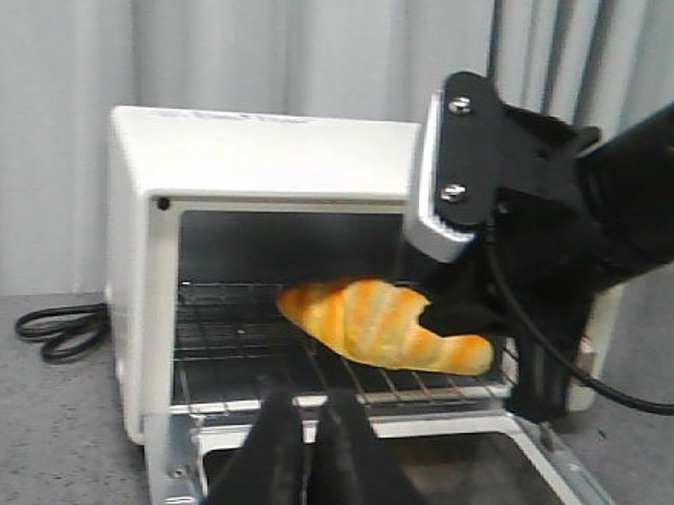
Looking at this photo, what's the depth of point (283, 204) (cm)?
It's 45.6 centimetres away.
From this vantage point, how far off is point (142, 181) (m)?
That's 0.426 metres.
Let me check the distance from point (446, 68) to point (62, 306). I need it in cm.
46.0 centimetres
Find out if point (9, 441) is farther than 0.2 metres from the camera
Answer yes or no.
Yes
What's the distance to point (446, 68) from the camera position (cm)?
The depth is 80.4 centimetres.
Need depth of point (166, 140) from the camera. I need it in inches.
Its depth is about 20.2 inches.
